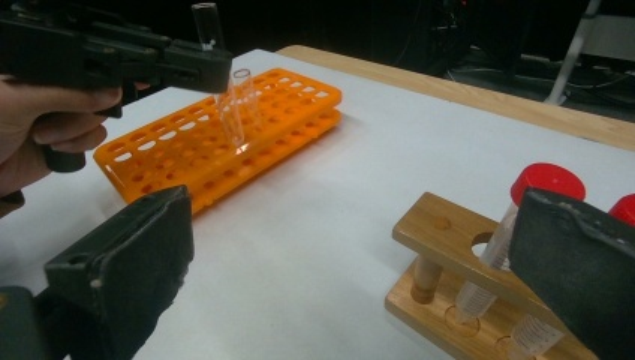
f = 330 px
| viewer distance to the rack @ (x=247, y=128) (centimetres) | 32.2 |
| true distance the rack @ (x=247, y=128) to the spot at (x=282, y=282) (centimetres) | 15.6 |
| estimated depth of the spot at (x=48, y=156) (centimetres) | 22.7 |
| farther one between the spot at (x=448, y=242) and the spot at (x=282, y=282) | spot at (x=282, y=282) |
| camera depth of the spot at (x=547, y=57) (centimetres) | 176.6 |
